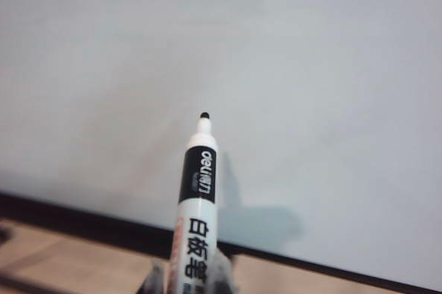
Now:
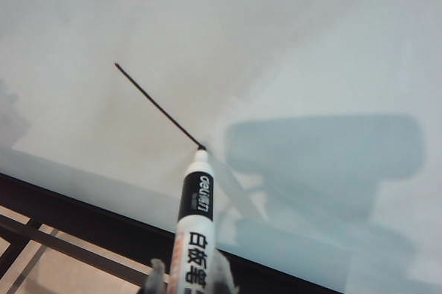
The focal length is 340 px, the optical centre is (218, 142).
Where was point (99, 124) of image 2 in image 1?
[54, 107]
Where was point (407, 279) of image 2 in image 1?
[262, 212]
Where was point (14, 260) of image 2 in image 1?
out of view
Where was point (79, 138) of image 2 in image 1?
[33, 122]
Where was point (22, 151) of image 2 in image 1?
out of view
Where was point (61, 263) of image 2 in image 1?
out of view
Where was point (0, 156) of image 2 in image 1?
out of view
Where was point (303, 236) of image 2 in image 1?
hidden
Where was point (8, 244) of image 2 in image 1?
out of view
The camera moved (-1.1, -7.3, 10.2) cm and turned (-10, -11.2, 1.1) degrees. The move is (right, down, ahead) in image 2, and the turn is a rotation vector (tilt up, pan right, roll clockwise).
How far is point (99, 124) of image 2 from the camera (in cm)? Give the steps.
Same point in image 1: (54, 107)
Lens distortion: small
Corrected for the turn = (54, 107) rotated by (10, 11.2, -1.1) degrees = (125, 52)
Shift in y = 52 − 124 = -72 px
Pixels from centre = 52 − 142 = -90 px
Depth = (focal length × move down − pixels from centre × move ahead) / shift = (340 × (-7.3) − (-90) × 10.2) / (-72) = (-2482 − (-918)) / (-72) = -1564 / (-72) = 21.7 cm
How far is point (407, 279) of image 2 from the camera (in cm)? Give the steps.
Same point in image 1: (262, 212)
Lens distortion: small
Corrected for the turn = (262, 212) rotated by (10, 11.2, -1.1) degrees = (332, 152)
Shift in y = 152 − 279 = -127 px
Pixels from centre = 152 − 142 = 10 px
Depth = (focal length × move down − pixels from centre × move ahead) / shift = (340 × (-7.3) − 10 × 10.2) / (-127) = (-2482 − 102) / (-127) = -2584 / (-127) = 20.3 cm
